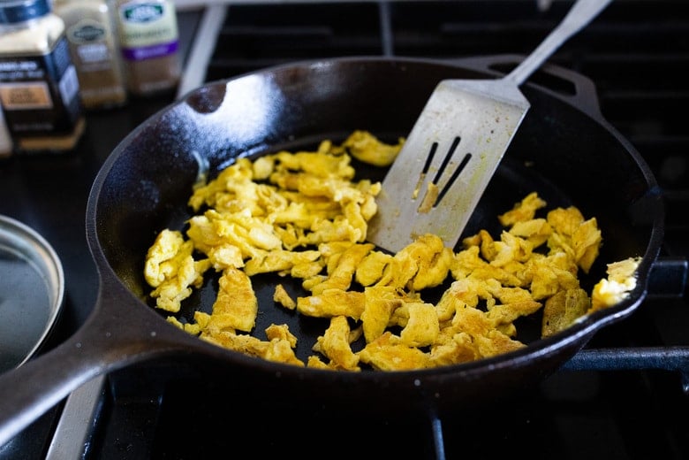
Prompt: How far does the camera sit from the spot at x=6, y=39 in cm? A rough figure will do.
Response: 55 centimeters

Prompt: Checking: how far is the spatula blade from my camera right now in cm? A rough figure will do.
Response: 53 centimeters

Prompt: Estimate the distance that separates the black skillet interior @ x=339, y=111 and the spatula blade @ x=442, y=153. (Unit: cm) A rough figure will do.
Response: 8 centimeters

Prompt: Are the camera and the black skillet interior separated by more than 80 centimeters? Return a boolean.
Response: false

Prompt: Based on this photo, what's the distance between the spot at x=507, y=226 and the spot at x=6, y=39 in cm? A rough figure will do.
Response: 28 centimeters

